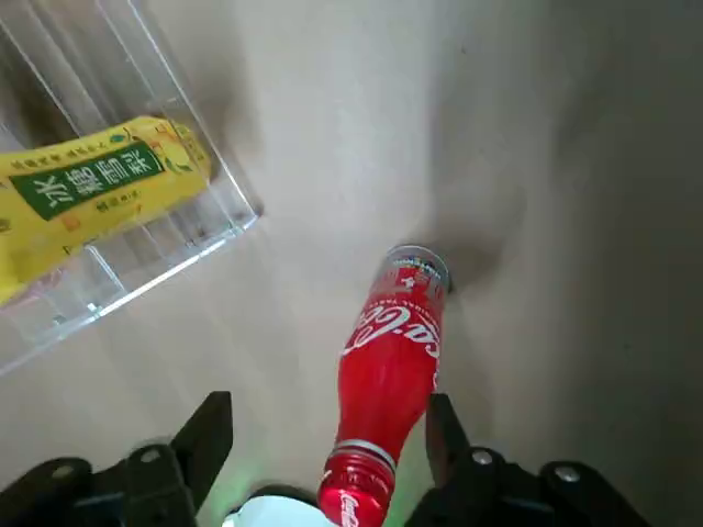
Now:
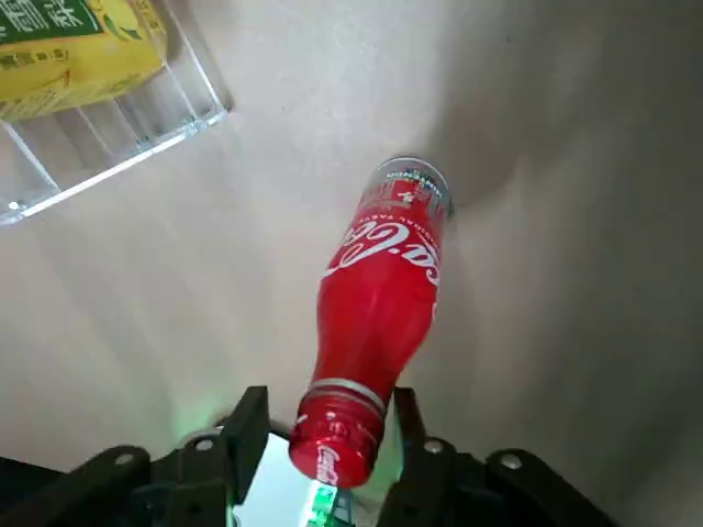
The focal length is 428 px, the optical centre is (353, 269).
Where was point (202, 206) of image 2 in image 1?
[239, 295]
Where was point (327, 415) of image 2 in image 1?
[347, 469]
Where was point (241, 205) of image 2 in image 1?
[271, 292]
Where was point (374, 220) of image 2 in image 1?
[381, 305]
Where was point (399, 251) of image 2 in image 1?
[402, 331]
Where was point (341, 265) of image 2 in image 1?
[355, 345]
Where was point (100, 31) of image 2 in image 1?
[162, 170]
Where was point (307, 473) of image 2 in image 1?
[333, 519]
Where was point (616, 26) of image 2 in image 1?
[568, 136]
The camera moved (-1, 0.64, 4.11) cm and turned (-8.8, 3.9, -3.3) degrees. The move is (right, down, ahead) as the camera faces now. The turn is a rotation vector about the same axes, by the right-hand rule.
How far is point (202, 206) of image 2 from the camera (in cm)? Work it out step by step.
In image 1: (239, 295)
Lens distortion: small
With the camera's turn undone = (239, 295) rotated by (8.8, -3.9, 3.3) degrees = (207, 221)
Disparity in y = 221 - 206 = 15 px
Pixels from centre = 221 - 269 = -48 px
Depth = (focal length * move down - pixels from centre * move ahead) / disparity = (428 * 0.64 - (-48) * 4.11) / 15 = (273.92 - (-197.28)) / 15 = 471.2 / 15 = 31.4 cm
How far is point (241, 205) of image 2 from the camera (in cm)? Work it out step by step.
In image 1: (271, 292)
Lens distortion: small
With the camera's turn undone = (271, 292) rotated by (8.8, -3.9, 3.3) degrees = (241, 220)
Disparity in y = 220 - 205 = 15 px
Pixels from centre = 220 - 269 = -49 px
Depth = (focal length * move down - pixels from centre * move ahead) / disparity = (428 * 0.64 - (-49) * 4.11) / 15 = (273.92 - (-201.39)) / 15 = 475.31 / 15 = 31.7 cm
